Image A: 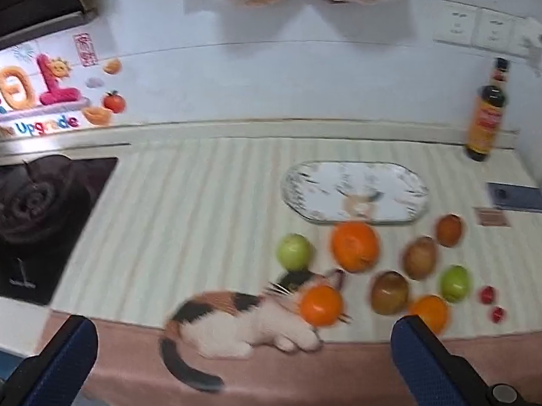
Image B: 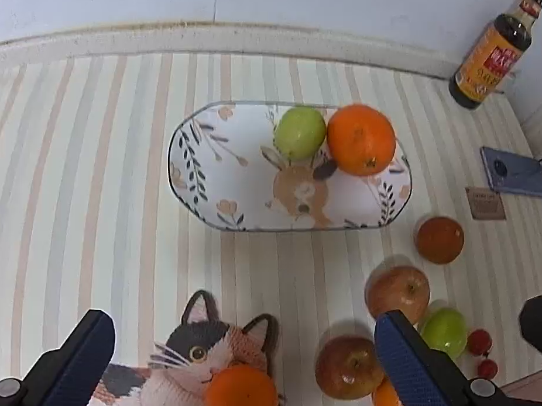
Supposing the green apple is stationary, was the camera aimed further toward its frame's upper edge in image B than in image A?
no
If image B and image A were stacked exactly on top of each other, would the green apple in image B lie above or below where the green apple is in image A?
above
